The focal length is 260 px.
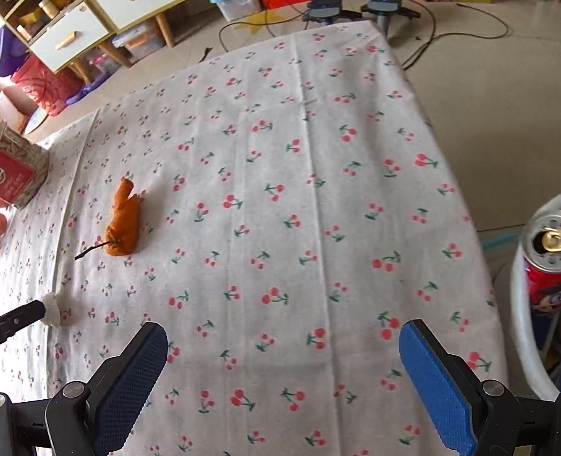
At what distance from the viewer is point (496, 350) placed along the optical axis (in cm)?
12.6

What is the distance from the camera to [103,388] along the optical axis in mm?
58

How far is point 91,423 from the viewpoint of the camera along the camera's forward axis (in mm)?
47

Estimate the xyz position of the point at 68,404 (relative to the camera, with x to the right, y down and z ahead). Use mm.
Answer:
(-56, 47, 48)

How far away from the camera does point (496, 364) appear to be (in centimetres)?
12.3

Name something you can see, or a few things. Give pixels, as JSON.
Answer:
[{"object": "white trash bin", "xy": [536, 355]}, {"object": "red can", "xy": [550, 262]}, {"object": "peel", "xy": [124, 220]}, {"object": "tissue", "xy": [56, 309]}]

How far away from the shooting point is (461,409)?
5.2 cm

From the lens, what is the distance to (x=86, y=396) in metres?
0.054

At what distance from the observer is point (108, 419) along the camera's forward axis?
53 mm

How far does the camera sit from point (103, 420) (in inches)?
2.00
